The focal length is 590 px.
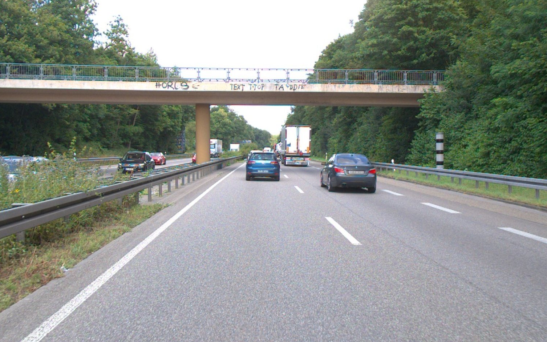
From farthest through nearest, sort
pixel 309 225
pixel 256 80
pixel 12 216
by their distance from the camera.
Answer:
pixel 256 80
pixel 309 225
pixel 12 216

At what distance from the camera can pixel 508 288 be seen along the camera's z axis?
6.84m

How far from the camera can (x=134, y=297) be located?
244 inches

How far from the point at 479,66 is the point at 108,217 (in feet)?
83.0

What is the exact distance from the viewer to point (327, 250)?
30.2ft

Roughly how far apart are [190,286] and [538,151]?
19.7 m

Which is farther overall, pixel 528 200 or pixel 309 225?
pixel 528 200

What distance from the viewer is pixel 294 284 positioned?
6872mm

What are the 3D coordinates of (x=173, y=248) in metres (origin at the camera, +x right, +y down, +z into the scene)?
(-1.57, 1.14, 9.18)

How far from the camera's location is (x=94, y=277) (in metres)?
6.82

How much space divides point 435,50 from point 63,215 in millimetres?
43439

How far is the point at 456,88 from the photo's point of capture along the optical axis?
119 ft

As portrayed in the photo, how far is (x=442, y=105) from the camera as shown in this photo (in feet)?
126

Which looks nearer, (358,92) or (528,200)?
(528,200)

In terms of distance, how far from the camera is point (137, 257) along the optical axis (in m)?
8.28

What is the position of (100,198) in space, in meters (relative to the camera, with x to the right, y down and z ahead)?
(-3.19, 0.49, 10.79)

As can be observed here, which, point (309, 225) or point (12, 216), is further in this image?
point (309, 225)

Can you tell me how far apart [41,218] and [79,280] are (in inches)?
59.4

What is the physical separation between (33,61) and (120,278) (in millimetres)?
45246

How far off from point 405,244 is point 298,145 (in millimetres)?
48287

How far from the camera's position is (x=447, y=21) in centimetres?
4848

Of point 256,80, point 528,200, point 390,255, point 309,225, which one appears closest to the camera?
point 390,255

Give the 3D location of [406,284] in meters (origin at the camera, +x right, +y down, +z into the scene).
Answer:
(1.56, 1.27, 6.94)
